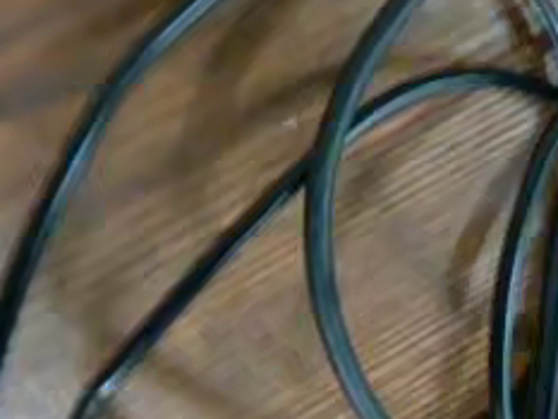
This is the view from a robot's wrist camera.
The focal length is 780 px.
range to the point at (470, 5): 12.2 cm.
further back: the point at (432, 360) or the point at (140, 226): The point at (432, 360).
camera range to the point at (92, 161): 12.1 cm.
